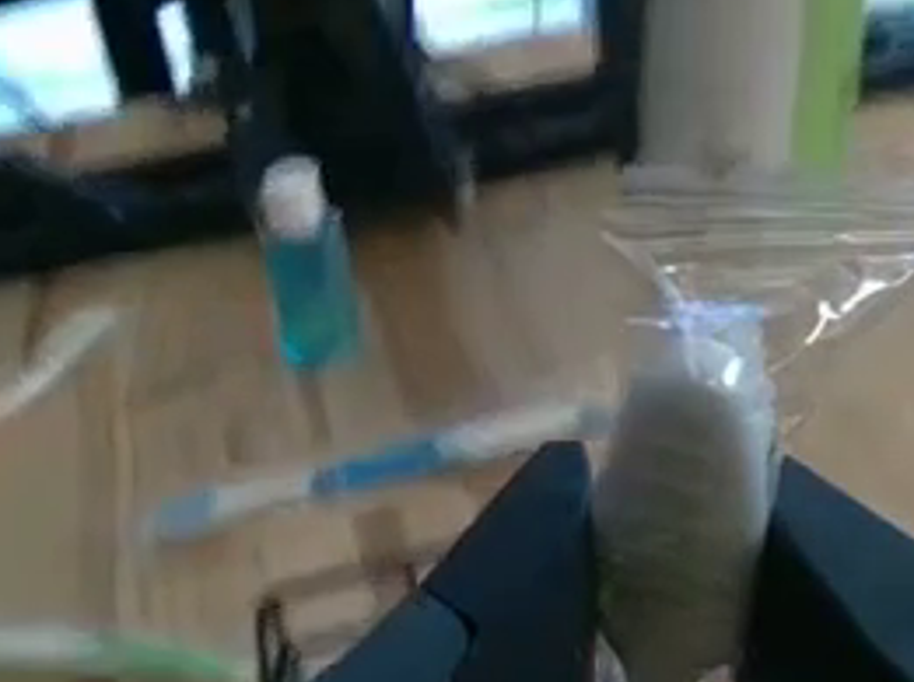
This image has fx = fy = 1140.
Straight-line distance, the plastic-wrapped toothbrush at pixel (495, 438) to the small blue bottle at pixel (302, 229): 0.12m.
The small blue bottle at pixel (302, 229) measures 0.04m across.
